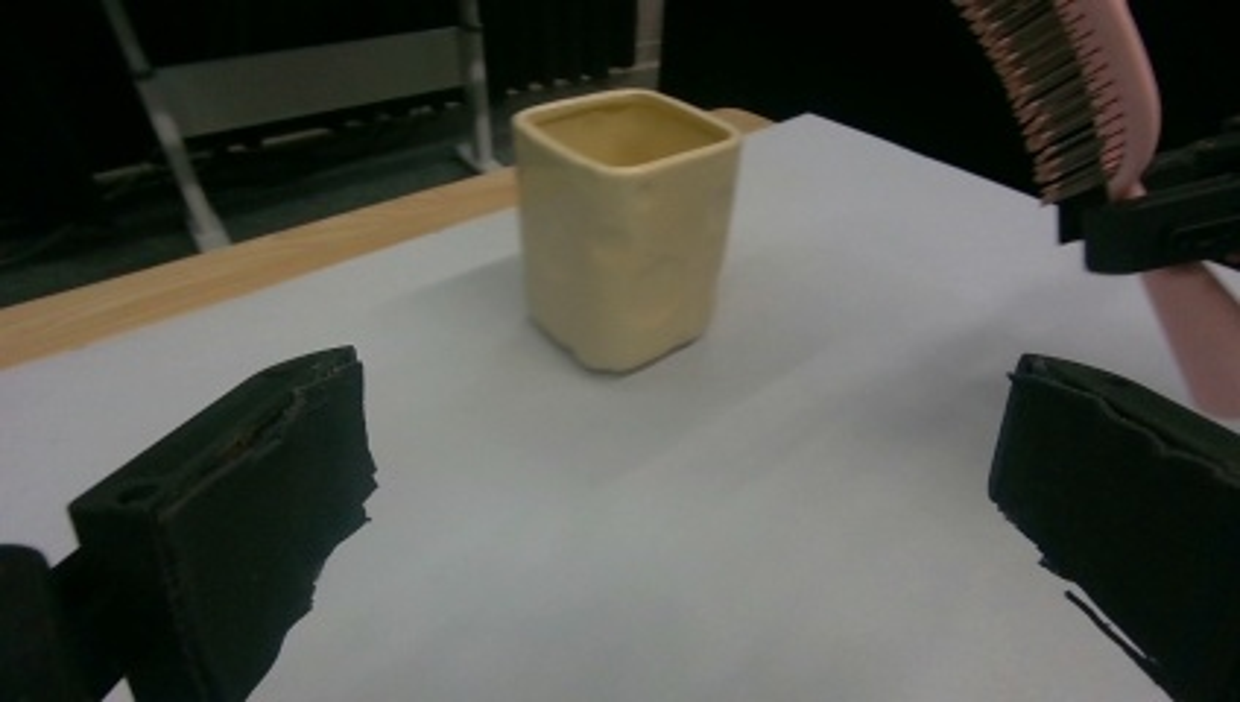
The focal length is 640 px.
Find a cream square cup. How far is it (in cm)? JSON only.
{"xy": [636, 293], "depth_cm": 28.1}
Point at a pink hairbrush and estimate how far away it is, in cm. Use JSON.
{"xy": [1065, 51], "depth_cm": 18.2}
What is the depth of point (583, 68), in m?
2.376
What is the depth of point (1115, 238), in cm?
19.6
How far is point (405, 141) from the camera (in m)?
1.962
